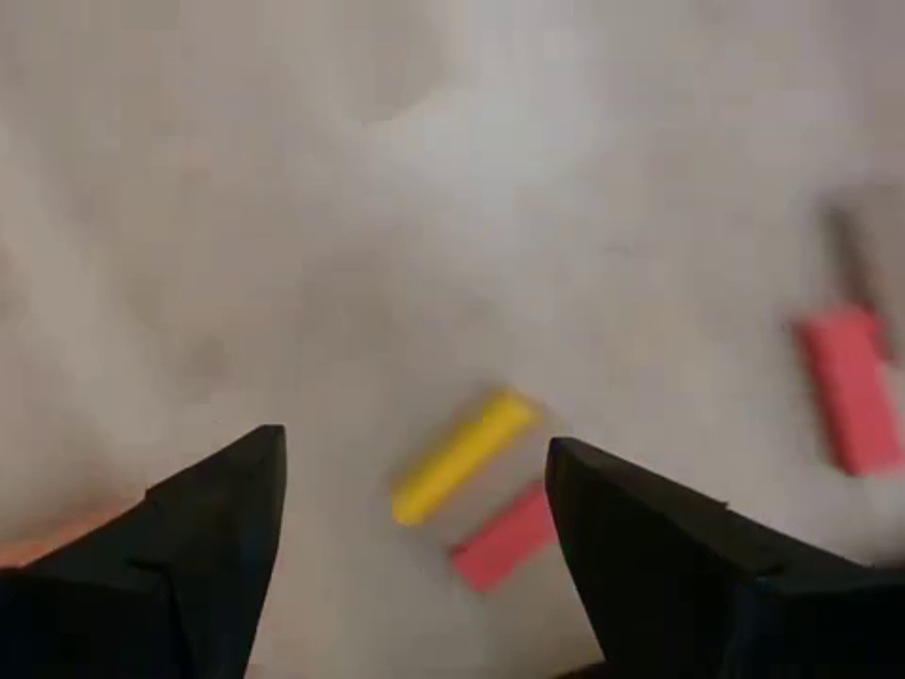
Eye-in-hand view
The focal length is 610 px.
Input: If y increases upward from the bottom of the image, is the y of the red block located at (838, 332) minus the y of the yellow block located at (485, 434) positive or negative?
Output: Positive
Input: To widen the gap between the yellow block located at (485, 434) and the red block located at (838, 332) by moving only the red block located at (838, 332), should it be shoved right or left in the image?
Output: Right
Input: Would the red block located at (838, 332) appear on the left or right if this photo were shown unmirrored?
Output: Right
